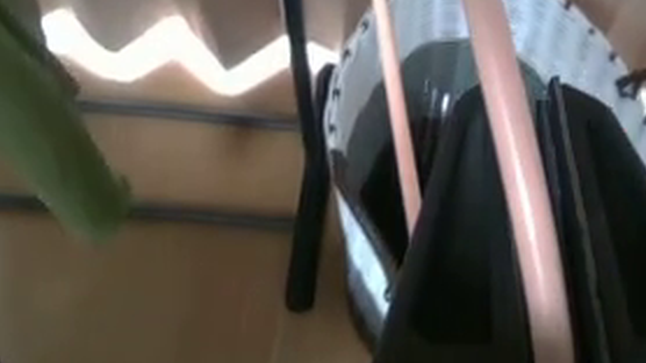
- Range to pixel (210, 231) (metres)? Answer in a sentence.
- The depth is 1.13 metres.
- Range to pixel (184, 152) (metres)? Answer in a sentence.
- The depth is 1.16 metres.
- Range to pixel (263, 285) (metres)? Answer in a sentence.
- The depth is 1.11 metres.
